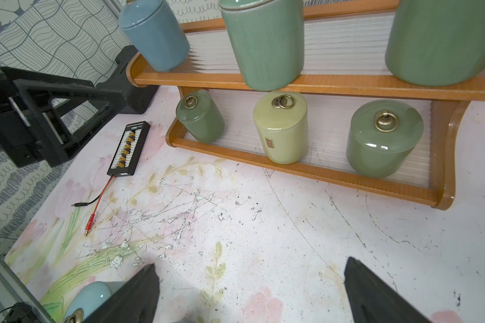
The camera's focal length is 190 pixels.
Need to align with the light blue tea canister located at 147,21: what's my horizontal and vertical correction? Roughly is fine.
I'd say 0.14 m left and 0.13 m up.
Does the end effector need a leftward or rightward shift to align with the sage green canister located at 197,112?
That's left.
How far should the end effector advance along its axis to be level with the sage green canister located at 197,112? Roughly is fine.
About 0.29 m along the axis.
